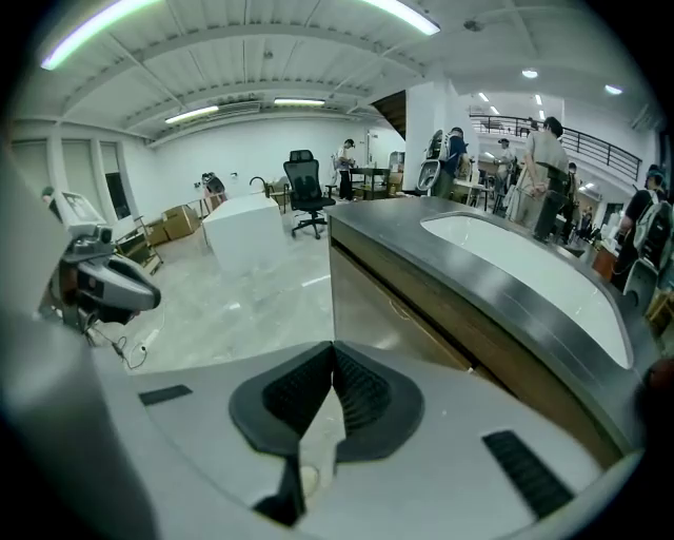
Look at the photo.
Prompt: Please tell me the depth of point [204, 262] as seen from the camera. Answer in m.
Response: About 1.698 meters.

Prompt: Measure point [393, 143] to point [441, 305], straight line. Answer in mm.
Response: Close to 5870 millimeters.

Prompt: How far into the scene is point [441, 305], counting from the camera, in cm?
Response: Somewhere near 15.4 centimeters.

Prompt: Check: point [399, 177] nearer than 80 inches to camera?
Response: No

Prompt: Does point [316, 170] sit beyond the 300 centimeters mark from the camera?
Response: No

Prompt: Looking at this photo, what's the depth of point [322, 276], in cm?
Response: It's roughly 141.6 centimeters from the lens.

